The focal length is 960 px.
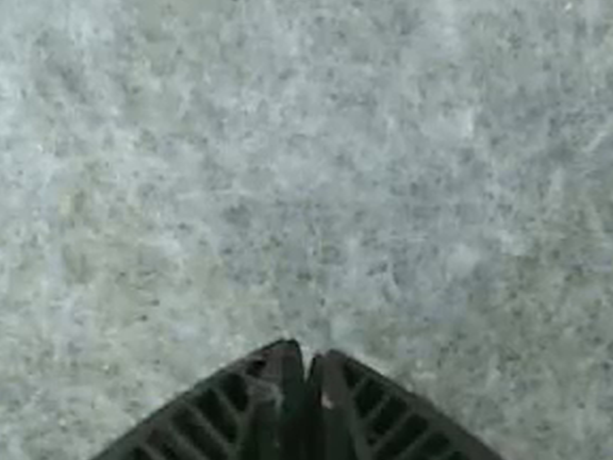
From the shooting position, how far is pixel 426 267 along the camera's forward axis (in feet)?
0.449

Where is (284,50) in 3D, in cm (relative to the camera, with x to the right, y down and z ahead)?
(-0.3, -2.6, 14.1)

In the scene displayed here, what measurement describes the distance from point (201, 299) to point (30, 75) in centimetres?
4.0

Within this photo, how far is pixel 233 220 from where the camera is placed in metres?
0.138

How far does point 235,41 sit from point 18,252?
0.043 meters

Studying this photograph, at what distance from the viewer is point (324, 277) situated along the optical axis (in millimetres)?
137

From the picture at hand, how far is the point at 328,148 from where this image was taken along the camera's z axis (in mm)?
139

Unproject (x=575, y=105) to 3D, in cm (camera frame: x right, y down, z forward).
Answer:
(4.0, -1.8, 13.9)

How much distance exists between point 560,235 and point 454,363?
0.079 ft

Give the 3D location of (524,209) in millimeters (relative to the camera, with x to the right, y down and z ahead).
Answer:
(32, -3, 137)

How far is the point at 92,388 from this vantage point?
13.6 cm

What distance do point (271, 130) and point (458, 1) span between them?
0.111 ft

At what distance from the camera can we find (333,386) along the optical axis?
0.118 metres

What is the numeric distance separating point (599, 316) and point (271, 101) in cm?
5.7

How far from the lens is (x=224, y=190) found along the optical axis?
13.9 centimetres

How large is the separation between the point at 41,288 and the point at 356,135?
0.049m

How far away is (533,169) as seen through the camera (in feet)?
0.453

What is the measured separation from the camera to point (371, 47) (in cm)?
14.0
